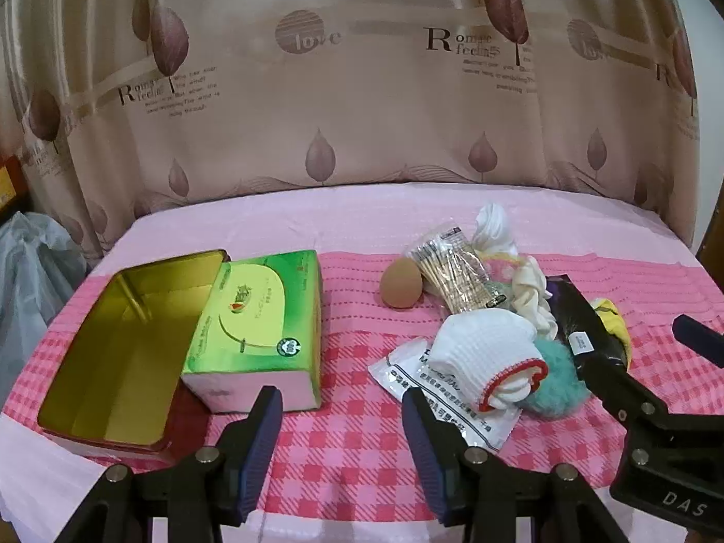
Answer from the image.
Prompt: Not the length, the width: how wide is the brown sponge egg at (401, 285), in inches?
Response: 1.6 inches.

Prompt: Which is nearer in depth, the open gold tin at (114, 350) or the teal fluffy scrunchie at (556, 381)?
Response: The teal fluffy scrunchie.

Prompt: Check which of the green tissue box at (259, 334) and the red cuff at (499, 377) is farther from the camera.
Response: The green tissue box.

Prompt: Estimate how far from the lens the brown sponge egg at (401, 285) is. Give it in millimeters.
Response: 295 millimeters.

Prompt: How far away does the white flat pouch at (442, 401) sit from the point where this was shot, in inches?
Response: 8.4 inches.

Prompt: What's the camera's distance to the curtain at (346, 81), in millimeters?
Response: 402 millimeters.

